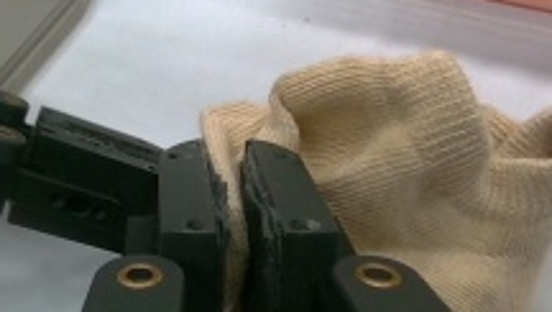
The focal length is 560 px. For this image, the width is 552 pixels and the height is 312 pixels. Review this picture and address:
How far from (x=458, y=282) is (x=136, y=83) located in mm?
137

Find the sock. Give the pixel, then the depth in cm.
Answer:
[417, 159], 9.5 cm

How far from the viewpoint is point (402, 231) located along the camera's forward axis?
10.9 cm

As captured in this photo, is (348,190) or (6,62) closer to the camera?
(348,190)

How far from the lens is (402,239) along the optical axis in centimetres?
11.0

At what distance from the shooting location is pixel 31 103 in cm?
20.1

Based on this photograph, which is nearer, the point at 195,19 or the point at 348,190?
the point at 348,190

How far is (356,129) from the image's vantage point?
0.312ft

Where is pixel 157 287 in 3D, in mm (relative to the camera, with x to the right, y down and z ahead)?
(-14, 15, 64)

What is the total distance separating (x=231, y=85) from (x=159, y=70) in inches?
1.19

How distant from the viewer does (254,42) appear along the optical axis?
211 millimetres

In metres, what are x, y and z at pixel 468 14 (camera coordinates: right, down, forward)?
(0.066, -0.050, 0.209)

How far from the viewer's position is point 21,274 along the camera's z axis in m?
0.155

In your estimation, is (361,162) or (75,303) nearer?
(361,162)

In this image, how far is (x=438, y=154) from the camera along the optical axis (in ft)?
0.313

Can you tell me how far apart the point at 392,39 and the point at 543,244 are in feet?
0.307

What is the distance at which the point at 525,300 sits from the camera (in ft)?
0.441
